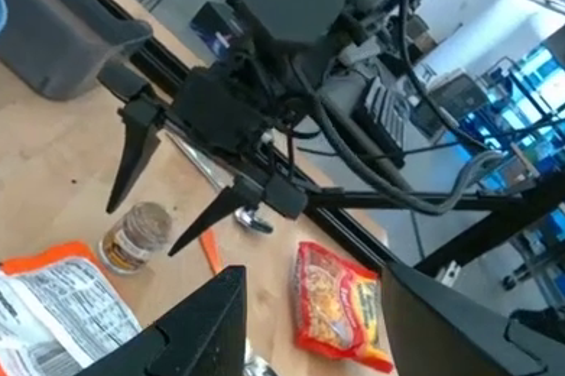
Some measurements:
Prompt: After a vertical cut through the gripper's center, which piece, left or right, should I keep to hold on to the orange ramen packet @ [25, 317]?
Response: Left.

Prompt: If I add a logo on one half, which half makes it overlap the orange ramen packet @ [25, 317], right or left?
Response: Left.

